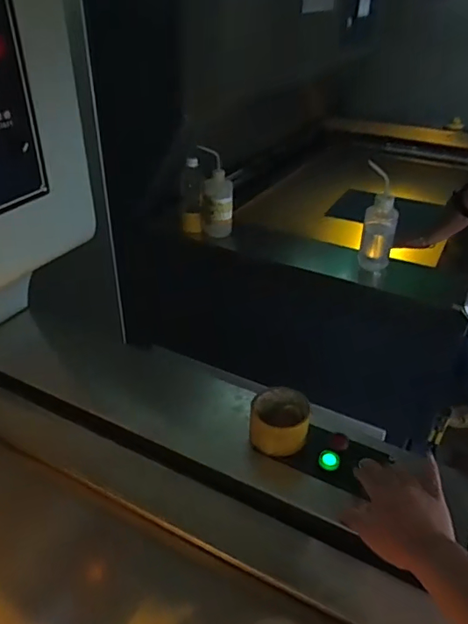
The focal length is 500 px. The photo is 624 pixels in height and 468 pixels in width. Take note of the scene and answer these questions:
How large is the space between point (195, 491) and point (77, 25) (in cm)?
98.3

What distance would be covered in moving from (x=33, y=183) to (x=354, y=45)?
1898mm

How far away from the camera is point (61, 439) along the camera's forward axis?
0.76 meters

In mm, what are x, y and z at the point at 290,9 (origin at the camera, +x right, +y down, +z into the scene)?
(189, -1015, 1679)

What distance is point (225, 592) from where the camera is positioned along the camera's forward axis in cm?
66.5

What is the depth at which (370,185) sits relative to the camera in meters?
1.82

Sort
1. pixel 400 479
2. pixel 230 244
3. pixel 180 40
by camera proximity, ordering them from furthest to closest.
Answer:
pixel 230 244, pixel 180 40, pixel 400 479

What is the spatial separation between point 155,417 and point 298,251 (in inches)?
25.37

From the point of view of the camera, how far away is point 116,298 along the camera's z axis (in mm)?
1468

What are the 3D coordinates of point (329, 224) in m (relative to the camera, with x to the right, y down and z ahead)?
(0.316, -0.290, 1.668)

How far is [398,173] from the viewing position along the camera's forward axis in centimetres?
186.7

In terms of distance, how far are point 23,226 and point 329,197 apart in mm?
1400

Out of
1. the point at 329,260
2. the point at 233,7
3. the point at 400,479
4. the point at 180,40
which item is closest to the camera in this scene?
the point at 400,479

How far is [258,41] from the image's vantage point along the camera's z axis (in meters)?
1.77

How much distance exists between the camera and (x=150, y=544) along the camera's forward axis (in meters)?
0.69

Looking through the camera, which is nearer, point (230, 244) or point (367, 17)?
point (230, 244)

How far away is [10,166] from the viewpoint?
0.61 meters

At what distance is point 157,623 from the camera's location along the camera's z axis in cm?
74.2

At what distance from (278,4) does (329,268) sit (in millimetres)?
932

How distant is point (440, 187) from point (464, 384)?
0.69 meters

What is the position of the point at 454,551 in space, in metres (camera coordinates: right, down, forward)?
(0.206, 0.224, 0.469)

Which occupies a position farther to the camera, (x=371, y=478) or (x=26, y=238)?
(x=26, y=238)

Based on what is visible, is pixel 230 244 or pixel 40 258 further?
pixel 230 244
